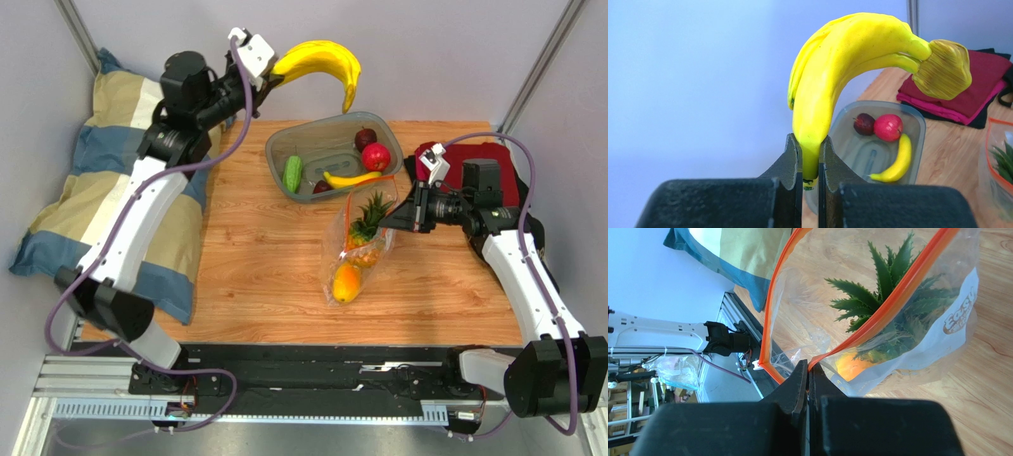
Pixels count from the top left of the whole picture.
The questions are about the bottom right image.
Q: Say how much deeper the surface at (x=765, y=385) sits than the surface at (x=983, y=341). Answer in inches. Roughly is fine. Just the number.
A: 13
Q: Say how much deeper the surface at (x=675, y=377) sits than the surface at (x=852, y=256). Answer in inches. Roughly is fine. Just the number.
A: 26
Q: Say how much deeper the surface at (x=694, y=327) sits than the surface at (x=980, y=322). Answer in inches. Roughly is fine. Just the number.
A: 11
